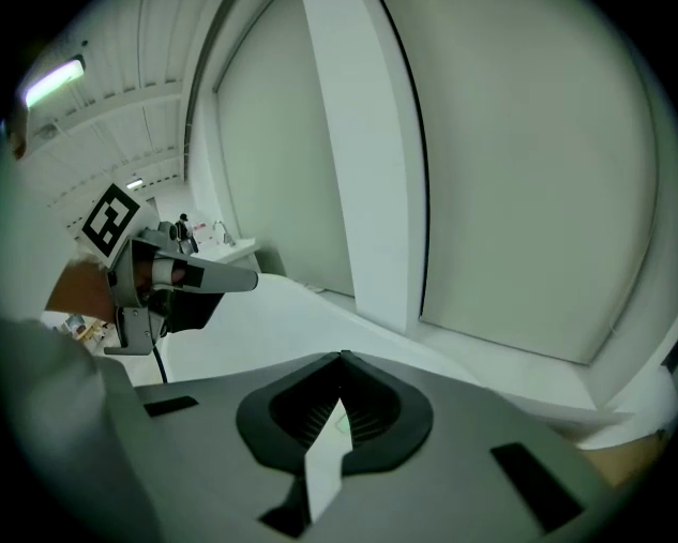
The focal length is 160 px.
Q1. Roughly how far is the spot at (228, 322) from the spot at (205, 266) in the actual scene?
[A] 48.8 centimeters
[B] 28.4 centimeters
[C] 83.7 centimeters
A1. [C]

Q2. hey which is further back, the spot at (228, 322) or the spot at (376, 270)
[A] the spot at (376, 270)
[B] the spot at (228, 322)
A2. [B]

Q3. Would you say the spot at (205, 266) or the spot at (395, 250) is farther from the camera?
[A] the spot at (395, 250)
[B] the spot at (205, 266)
A3. [A]

